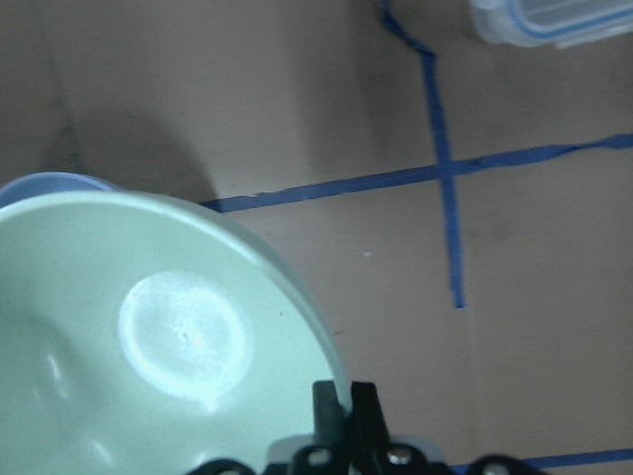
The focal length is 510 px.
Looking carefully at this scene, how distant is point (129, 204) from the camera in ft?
0.441

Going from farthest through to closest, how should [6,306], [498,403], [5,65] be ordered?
[498,403] > [5,65] > [6,306]

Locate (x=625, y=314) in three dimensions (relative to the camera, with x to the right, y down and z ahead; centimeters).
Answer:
(21.8, 5.4, 36.6)

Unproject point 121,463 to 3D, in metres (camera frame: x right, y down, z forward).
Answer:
(-0.071, 0.082, 0.188)

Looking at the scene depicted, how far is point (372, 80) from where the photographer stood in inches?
13.28

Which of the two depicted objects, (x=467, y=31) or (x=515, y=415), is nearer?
(x=467, y=31)

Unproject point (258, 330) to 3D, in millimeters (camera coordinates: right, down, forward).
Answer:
(-20, 33, 181)

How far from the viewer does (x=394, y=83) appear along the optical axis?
0.337 meters

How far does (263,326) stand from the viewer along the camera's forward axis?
0.179 metres

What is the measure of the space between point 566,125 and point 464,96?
6.9 cm

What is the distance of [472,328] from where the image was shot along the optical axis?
0.379 metres

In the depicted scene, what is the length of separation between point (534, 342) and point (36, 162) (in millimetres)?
386

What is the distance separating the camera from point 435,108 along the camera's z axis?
339mm

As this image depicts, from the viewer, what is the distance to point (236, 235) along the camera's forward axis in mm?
136

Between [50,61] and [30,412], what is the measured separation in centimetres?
26.5

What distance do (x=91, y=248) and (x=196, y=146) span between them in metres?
0.205

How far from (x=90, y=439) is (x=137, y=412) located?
1.8cm

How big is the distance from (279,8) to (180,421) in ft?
0.845

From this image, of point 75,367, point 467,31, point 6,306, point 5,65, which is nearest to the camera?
point 6,306

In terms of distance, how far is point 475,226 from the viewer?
0.358 m

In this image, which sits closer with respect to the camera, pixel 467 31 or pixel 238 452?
pixel 238 452

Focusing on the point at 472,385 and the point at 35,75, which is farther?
the point at 472,385

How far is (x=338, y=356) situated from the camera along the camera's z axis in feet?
0.460
